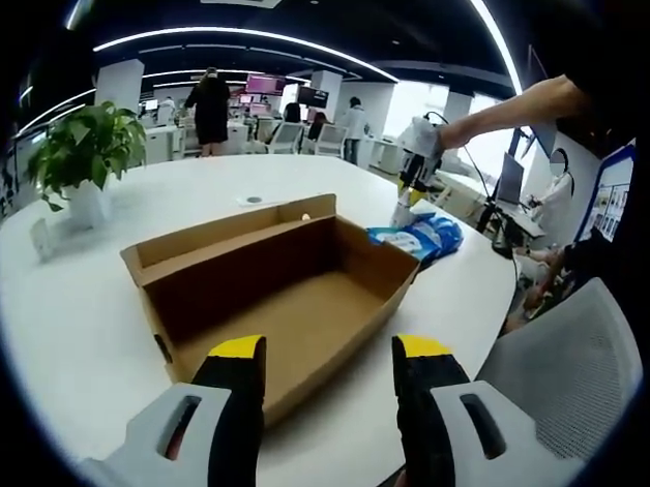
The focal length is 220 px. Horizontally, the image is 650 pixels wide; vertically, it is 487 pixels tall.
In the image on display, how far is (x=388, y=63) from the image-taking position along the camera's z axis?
3.701 meters

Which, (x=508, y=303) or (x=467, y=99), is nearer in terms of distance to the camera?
(x=508, y=303)

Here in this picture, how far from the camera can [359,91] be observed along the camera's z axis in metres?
5.331

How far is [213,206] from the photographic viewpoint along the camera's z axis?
0.486 m

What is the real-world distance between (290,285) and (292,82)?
7.616 m

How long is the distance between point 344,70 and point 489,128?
654.6 centimetres

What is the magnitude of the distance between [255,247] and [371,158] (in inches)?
179.98

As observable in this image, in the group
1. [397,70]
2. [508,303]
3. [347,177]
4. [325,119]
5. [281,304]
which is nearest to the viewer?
[281,304]

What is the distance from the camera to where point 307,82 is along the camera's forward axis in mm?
5614

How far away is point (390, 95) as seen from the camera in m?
4.683

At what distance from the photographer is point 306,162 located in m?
1.015

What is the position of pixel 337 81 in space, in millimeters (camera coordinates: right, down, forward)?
(359, -4973, 5343)

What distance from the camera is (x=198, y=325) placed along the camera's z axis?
22.1 cm

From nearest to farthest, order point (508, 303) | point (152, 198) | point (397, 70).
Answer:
point (508, 303)
point (152, 198)
point (397, 70)

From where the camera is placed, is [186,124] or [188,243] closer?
[188,243]

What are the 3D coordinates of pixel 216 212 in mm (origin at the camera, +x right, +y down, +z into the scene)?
(-253, -72, 463)

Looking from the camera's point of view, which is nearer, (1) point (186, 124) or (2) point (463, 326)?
(2) point (463, 326)

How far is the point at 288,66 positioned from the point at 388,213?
676.3 cm

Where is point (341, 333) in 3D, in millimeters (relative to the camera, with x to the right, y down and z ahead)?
(20, 113, 258)

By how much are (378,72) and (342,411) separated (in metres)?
6.467

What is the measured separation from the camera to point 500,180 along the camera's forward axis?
685mm

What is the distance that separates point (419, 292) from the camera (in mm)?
353

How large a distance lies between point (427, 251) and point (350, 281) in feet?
0.629
